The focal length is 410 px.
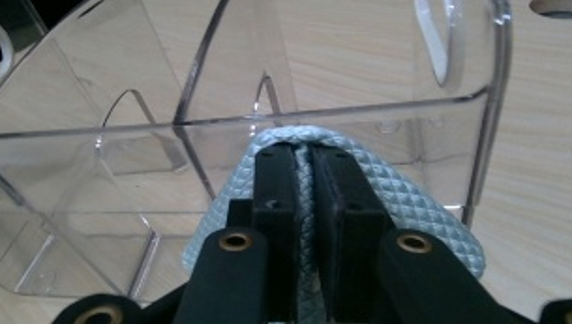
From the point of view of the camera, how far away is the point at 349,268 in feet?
0.245

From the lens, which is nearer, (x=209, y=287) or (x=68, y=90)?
(x=209, y=287)

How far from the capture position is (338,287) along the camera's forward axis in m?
0.076

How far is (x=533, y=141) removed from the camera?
247mm

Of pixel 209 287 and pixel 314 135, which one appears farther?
pixel 314 135

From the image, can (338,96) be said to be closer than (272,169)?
No

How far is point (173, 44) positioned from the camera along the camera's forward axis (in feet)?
1.430

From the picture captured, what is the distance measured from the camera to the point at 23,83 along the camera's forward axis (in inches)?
7.29

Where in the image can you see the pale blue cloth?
(389, 203)

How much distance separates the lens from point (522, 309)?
182 millimetres

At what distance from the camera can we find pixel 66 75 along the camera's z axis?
0.680 feet

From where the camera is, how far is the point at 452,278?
6.1 centimetres

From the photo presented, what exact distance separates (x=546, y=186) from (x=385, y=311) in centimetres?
19.6

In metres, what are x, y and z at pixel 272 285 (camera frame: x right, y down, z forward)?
(-0.003, 0.023, 0.076)

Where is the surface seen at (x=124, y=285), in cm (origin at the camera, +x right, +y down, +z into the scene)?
(-8.9, 6.8, 22.2)

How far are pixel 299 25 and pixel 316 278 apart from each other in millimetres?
357

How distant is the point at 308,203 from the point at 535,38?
308 millimetres

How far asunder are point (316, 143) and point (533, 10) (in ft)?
1.134
